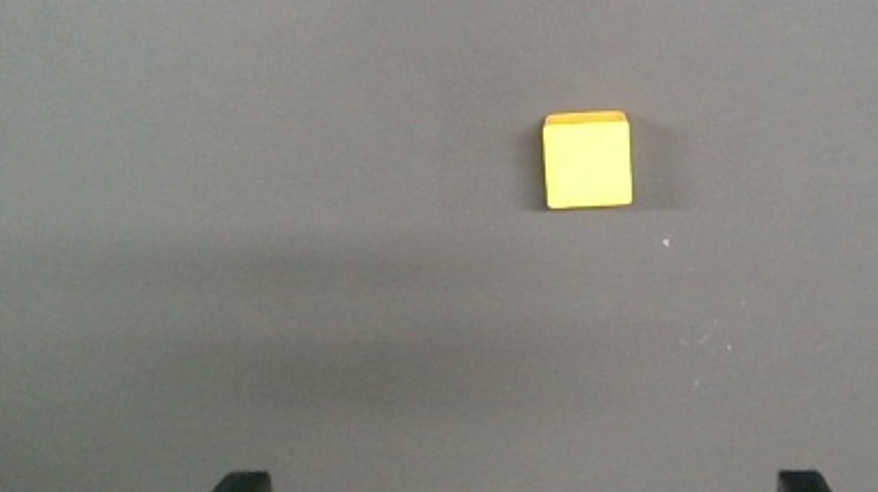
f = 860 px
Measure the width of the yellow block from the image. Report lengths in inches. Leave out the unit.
1.9
